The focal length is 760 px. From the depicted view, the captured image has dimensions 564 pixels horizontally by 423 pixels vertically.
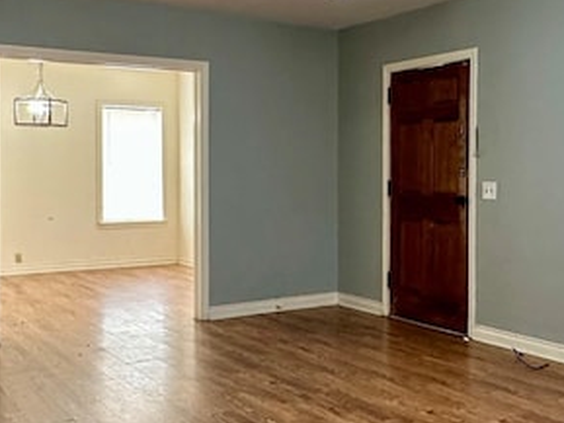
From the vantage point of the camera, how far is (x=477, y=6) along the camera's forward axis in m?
5.22

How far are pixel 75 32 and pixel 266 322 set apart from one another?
8.52 ft

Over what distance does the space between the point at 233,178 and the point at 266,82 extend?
854 mm

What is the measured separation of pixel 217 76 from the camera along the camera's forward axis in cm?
611

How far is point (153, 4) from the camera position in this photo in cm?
573

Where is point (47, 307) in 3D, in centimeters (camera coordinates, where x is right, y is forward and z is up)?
(-204, 679, -83)

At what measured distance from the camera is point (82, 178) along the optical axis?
9.19m

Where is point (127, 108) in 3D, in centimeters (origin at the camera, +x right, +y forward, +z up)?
(-189, 943, 128)

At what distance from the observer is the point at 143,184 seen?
9605 mm

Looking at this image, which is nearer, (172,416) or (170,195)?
(172,416)

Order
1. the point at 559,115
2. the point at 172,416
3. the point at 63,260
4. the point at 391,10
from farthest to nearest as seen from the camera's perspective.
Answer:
the point at 63,260 → the point at 391,10 → the point at 559,115 → the point at 172,416

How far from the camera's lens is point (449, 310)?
18.4 feet

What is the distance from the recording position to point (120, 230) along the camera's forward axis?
9.40m

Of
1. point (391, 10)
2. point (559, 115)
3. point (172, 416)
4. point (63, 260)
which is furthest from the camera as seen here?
point (63, 260)

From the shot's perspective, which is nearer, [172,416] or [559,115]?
[172,416]

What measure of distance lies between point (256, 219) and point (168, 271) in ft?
9.69

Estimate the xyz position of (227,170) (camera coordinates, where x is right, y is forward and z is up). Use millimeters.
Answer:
(-439, 6206, 336)

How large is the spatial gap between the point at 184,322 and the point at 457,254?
7.18 feet

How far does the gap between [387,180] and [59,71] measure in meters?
4.63

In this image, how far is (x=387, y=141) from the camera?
6156mm

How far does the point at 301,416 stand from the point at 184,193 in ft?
20.6

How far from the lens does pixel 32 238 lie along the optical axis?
890 centimetres

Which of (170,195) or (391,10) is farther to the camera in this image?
(170,195)
